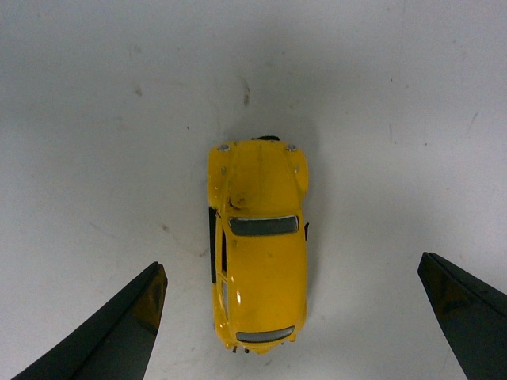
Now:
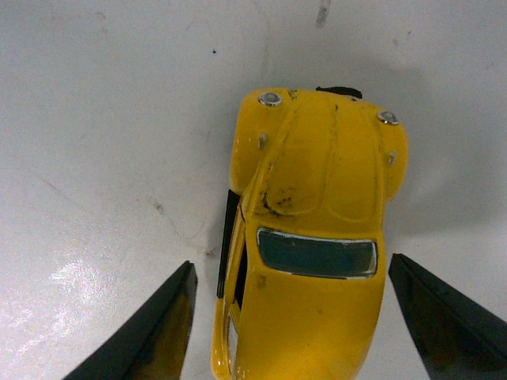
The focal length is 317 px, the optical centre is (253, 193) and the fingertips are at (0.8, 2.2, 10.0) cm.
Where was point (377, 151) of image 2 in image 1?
[287, 166]
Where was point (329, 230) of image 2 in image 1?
[269, 213]
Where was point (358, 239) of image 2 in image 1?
[287, 215]
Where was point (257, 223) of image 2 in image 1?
[227, 216]
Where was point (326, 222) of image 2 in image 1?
[266, 208]
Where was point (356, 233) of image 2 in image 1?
[285, 212]
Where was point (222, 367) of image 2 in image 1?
[224, 328]
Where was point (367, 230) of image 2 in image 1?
[291, 210]
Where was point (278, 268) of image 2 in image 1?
[243, 235]
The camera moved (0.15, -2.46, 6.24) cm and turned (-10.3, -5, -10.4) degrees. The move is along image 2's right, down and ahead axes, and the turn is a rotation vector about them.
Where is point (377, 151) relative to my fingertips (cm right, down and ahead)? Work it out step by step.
In image 1: (287, 166)
Lens distortion: small
Corrected for the turn = (287, 166) rotated by (10.3, 5, 10.4) degrees = (327, 116)
Parallax in x = 327 - 377 = -50 px
Pixels from centre = 327 - 253 = 74 px
Depth = (focal length · move right - pixels from centre · move ahead) / parallax = (317 · 0.15 - 74 · 6.24) / (-50) = (47.55 - 461.76) / (-50) = -414.21 / (-50) = 8.3 cm
Right of the camera = (x - centre x) · depth / focal length = (377 - 253) · 8.3 / 317 = 3.2 cm
Down from the camera = (y - centre y) · depth / focal length = (151 - 193) · 8.3 / 317 = -1.1 cm
From the fingertips = (right, down, depth) - fingertips = (3.2, -1.1, 8.3) - (0.8, 2.2, 10.0) = (2.4, -3.3, -1.7) cm
If I closed now, would that point be between the fingertips? no
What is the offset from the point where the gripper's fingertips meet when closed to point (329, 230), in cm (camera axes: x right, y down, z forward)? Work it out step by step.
In image 1: (269, 213)
Lens distortion: small
Corrected for the turn = (269, 213) rotated by (10.3, 5, 10.4) degrees = (298, 161)
Parallax in y = 161 - 230 = -69 px
Pixels from centre = 161 - 193 = -32 px
Depth = (focal length · move down - pixels from centre · move ahead) / parallax = (317 · (-2.46) - (-32) · 6.24) / (-69) = (-779.82 - (-199.68)) / (-69) = -580.14 / (-69) = 8.4 cm
Right of the camera = (x - centre x) · depth / focal length = (329 - 253) · 8.4 / 317 = 2.0 cm
Down from the camera = (y - centre y) · depth / focal length = (230 - 193) · 8.4 / 317 = 1.0 cm
From the fingertips = (right, down, depth) - fingertips = (2.0, 1.0, 8.4) - (0.8, 2.2, 10.0) = (1.2, -1.2, -1.6) cm
If I closed now, would that point be between the fingertips? no
